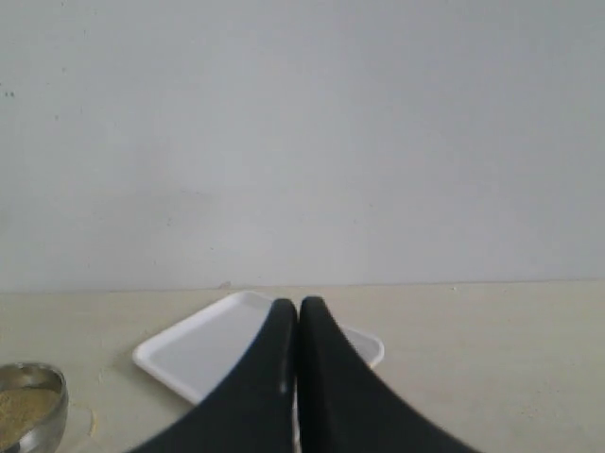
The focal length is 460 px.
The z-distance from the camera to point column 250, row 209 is 27.1 inches.
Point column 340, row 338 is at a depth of 3.8 inches.
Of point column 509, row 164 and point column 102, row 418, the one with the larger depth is point column 509, row 164.
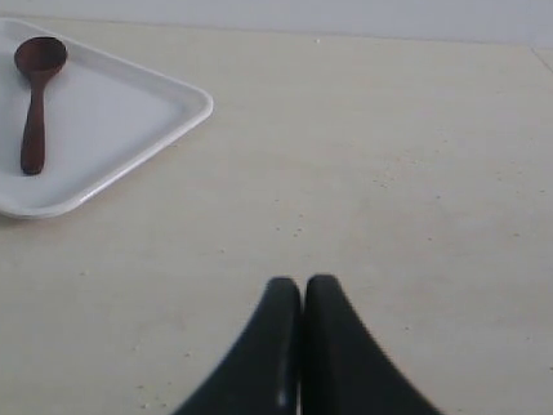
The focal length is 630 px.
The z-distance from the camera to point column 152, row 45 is 23.9 inches.
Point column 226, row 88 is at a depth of 21.8 inches.
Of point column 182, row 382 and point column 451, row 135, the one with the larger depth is point column 451, row 135.
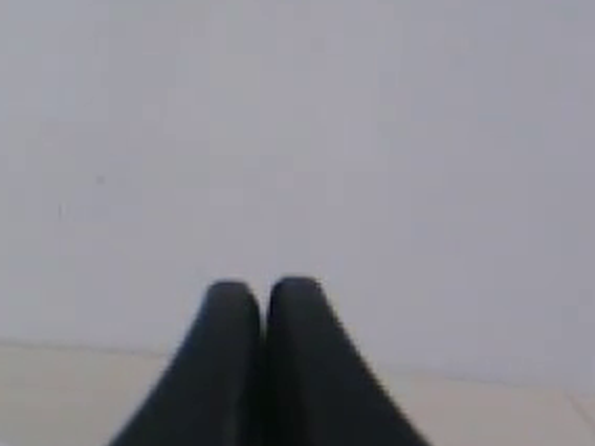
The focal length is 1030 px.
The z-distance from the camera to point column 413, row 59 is 26.6 inches.
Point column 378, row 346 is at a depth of 29.8 inches.
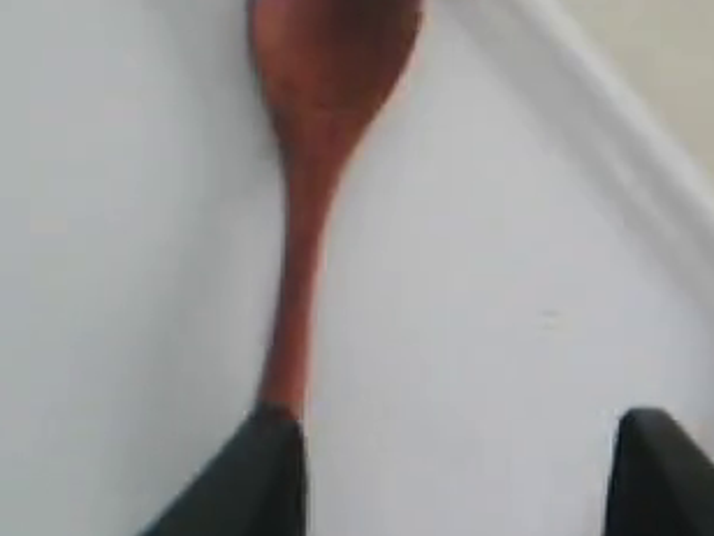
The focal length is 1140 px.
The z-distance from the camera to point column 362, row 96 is 10.2 inches.
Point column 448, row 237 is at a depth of 10.4 inches.
